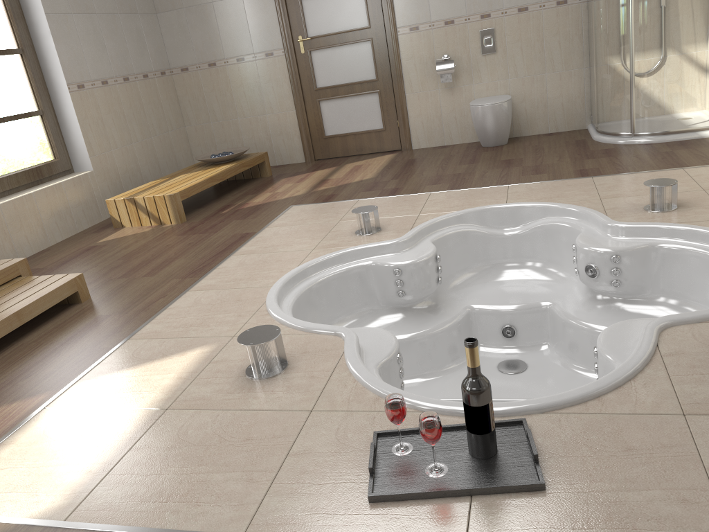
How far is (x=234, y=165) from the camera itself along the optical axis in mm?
5144

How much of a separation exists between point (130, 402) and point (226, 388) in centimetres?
33

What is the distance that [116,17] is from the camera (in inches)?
208

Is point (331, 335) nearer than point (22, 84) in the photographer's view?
Yes

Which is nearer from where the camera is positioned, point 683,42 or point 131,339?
point 131,339

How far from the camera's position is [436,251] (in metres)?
3.17

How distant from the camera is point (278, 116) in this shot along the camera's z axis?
5929mm

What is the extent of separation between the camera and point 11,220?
4.11m

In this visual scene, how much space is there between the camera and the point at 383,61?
5.50 meters

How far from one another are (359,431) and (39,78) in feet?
13.9

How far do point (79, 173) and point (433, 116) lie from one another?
3032mm

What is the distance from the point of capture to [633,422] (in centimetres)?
154

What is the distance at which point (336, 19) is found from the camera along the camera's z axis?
5.49m

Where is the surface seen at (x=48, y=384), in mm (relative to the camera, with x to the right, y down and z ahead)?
(-1140, 443, 2290)

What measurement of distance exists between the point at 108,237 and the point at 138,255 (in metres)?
0.76

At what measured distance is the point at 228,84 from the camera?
593 cm

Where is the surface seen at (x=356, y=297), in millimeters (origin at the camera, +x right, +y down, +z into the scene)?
(9, 163, 3172)

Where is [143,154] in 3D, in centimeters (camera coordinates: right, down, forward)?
(-190, -101, 553)

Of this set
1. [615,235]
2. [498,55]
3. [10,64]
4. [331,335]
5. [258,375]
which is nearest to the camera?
[258,375]

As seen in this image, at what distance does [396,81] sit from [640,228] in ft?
10.6

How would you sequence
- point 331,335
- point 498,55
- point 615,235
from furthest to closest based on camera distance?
point 498,55, point 615,235, point 331,335

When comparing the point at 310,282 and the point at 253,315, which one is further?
the point at 310,282

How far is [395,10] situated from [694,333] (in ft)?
13.9
